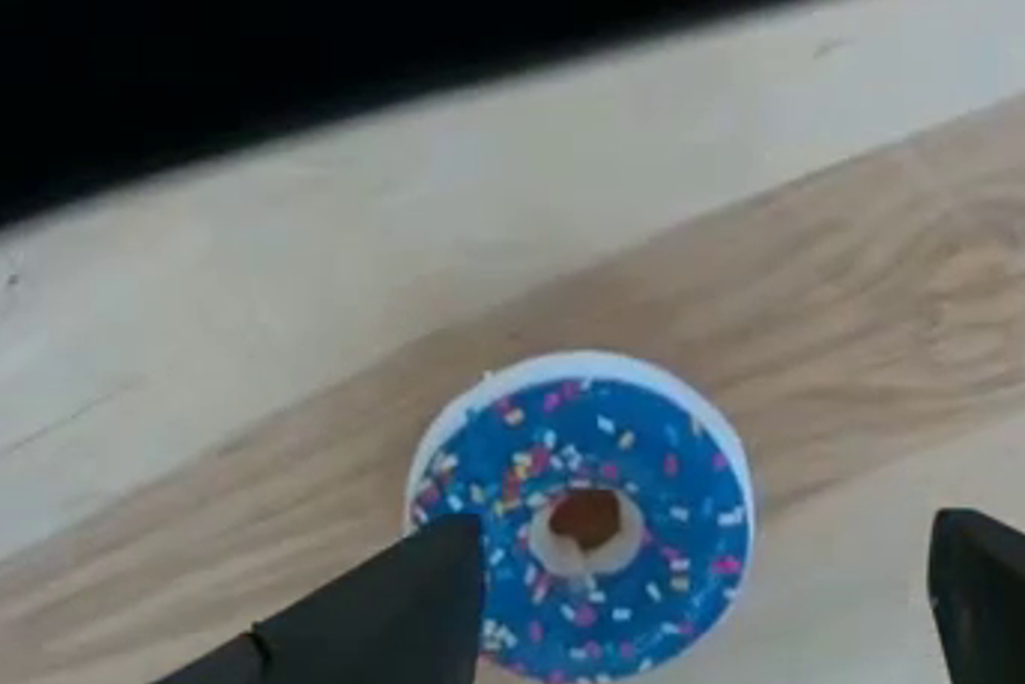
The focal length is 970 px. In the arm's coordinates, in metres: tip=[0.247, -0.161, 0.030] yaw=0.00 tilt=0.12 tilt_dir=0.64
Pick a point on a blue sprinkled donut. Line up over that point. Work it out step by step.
Blue sprinkled donut: at (578, 422)
Where the gripper would land: (684, 475)
Offset right in the image ≈ -0.014 m
Offset up in the image ≈ 0.008 m
Image right, in the arm's axes = (cos(yaw), sin(yaw)) = (cos(0.00), sin(0.00)) = (1.000, 0.000)
Image up, in the arm's axes = (-sin(yaw), cos(yaw)) = (0.000, 1.000)
Move = offset right × image right + offset up × image up = -0.014 × (1.000, 0.000) + 0.008 × (0.000, 1.000) = (-0.014, 0.008) m
Target = tip + move = (0.247, -0.161) + (-0.014, 0.008) = (0.233, -0.153) m
Length of the move = √((-0.014)² + 0.008²) = 0.016 m
Lined up already (within 0.02 m)? 0.016 < 0.02, so yes
